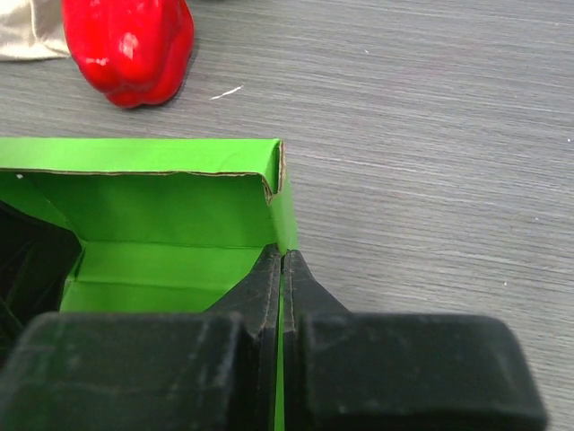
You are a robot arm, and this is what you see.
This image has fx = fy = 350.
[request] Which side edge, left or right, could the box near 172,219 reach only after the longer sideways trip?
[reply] Right.
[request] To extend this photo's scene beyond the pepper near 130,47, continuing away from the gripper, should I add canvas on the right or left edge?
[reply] Left.
